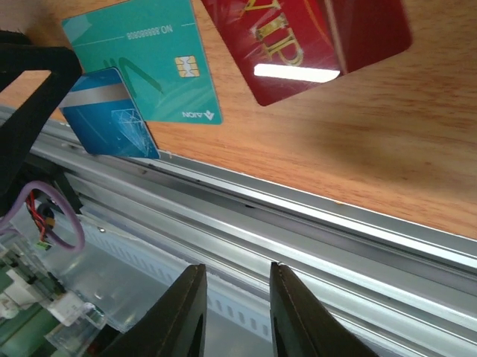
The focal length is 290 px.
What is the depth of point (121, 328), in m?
0.645
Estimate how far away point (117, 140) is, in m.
0.185
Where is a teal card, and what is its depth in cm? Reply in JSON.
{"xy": [147, 39], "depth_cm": 12.2}
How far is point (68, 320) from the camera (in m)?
0.652
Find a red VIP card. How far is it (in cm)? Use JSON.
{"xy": [291, 46], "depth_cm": 9.3}
